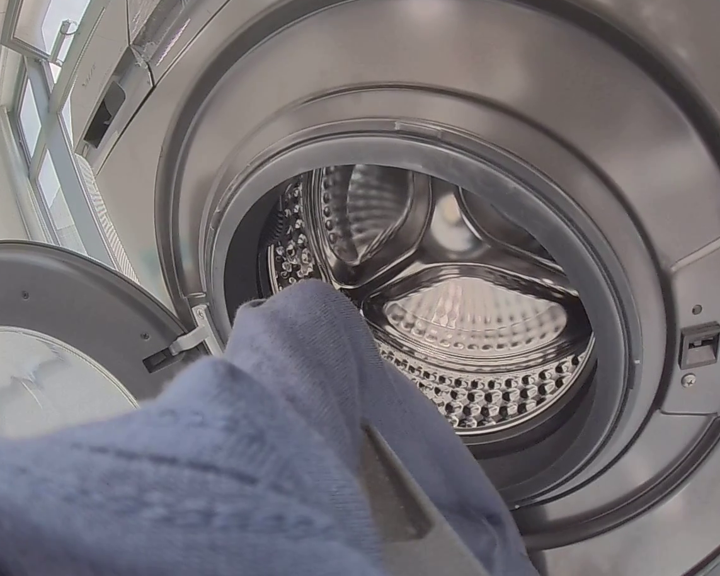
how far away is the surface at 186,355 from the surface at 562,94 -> About 35.4 cm.
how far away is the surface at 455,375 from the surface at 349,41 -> About 52.4 cm.
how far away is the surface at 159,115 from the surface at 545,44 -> About 25.2 cm.
